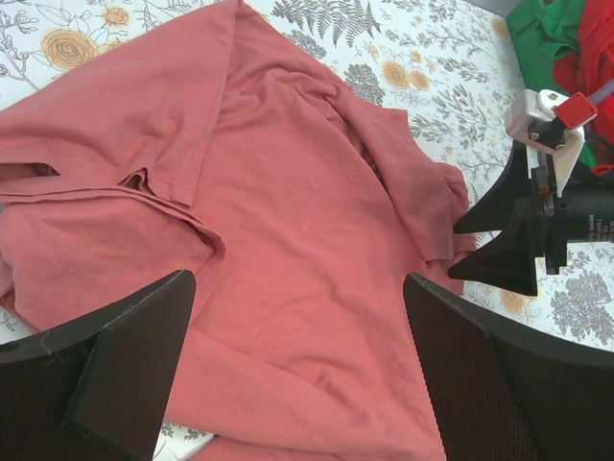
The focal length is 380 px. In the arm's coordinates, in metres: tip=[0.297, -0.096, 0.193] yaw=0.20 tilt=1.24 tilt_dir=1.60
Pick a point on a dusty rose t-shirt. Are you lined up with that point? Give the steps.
Dusty rose t-shirt: pixel (226, 170)
Spot straight below the gripper: (199, 319)
Gap right in the picture ~ 0.012 m
Gap up in the picture ~ 0.133 m
Picture right, in the arm's axes = (cos(yaw), sin(yaw)) = (cos(0.20), sin(0.20)) = (0.980, 0.199)
Picture up, in the arm's axes = (-sin(yaw), cos(yaw)) = (-0.199, 0.980)
Move = gap right * picture right + gap up * picture up = 0.012 * (0.980, 0.199) + 0.133 * (-0.199, 0.980) = (-0.015, 0.133) m
Goal = tip + move = (0.297, -0.096) + (-0.015, 0.133) = (0.282, 0.037) m
Length of the move = sqrt((-0.015)**2 + 0.133**2) = 0.134 m
Lined up (within 0.02 m)? 0.134 >= 0.02, so no
